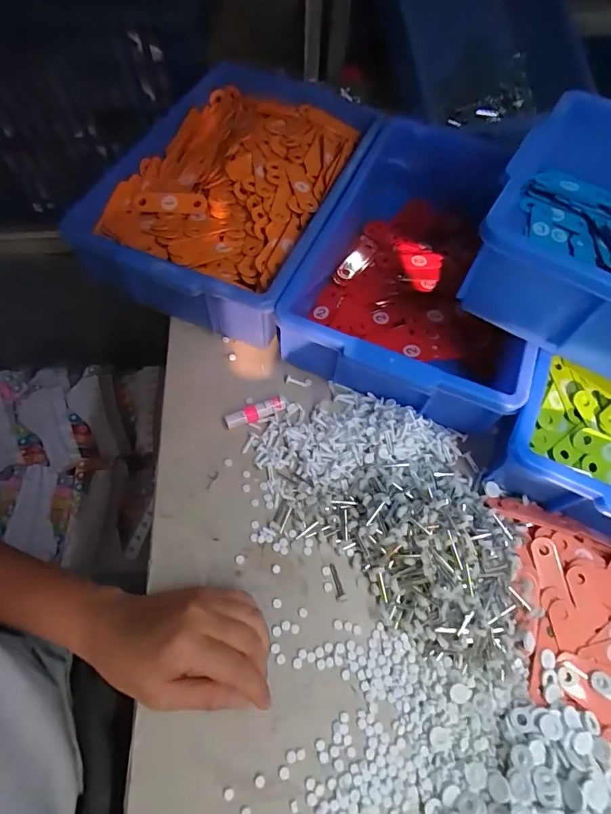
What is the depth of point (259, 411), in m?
0.454
